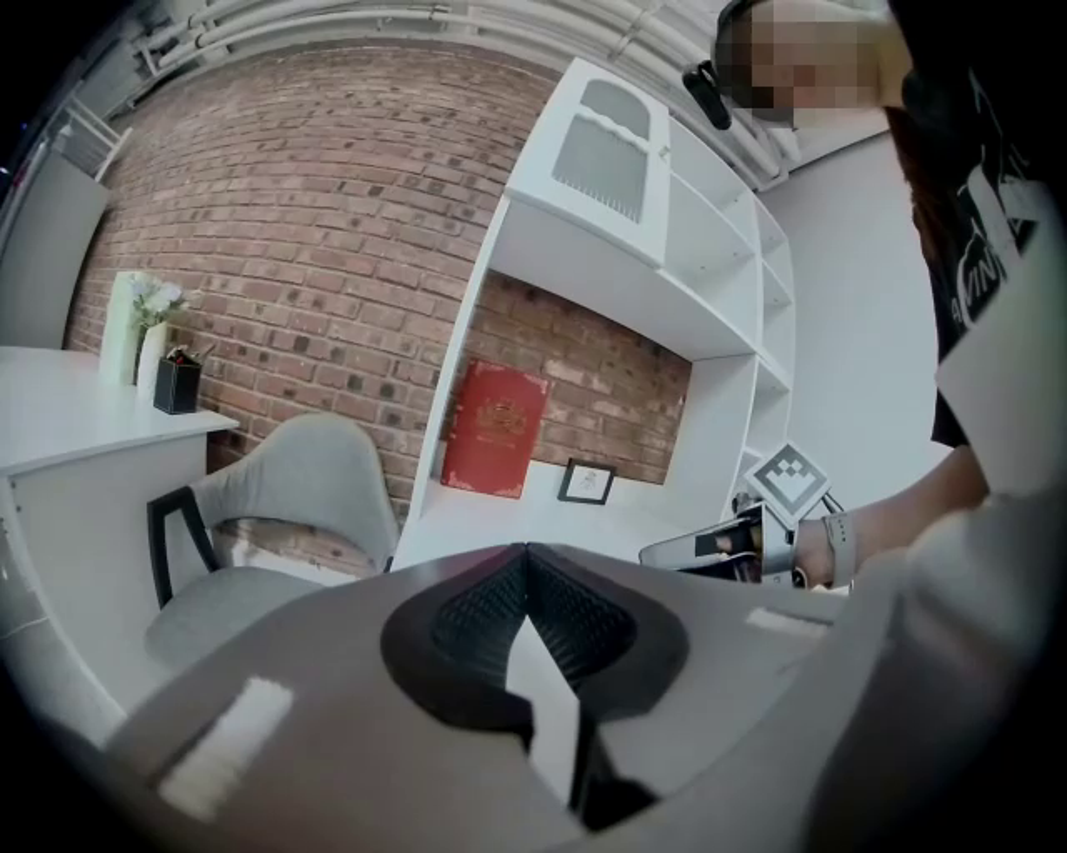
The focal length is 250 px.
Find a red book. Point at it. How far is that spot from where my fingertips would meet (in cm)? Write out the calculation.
Where the fingertips would meet: at (547, 538), depth ≈ 11.0 cm
Red book: at (502, 400), depth ≈ 52.2 cm
Ahead = object depth - fingertip depth = 52.2 - 11.0 = 41.2 cm
Right of the fingertips ≈ -6.5 cm
Down from the fingertips ≈ -10.1 cm
Distance = sqrt(ahead^2 + right^2 + down^2) = sqrt(41.2^2 + (-6.5)^2 + (-10.1)^2) = 42.9 cm
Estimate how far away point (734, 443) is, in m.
0.56
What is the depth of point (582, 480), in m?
0.64
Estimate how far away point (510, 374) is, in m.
0.52
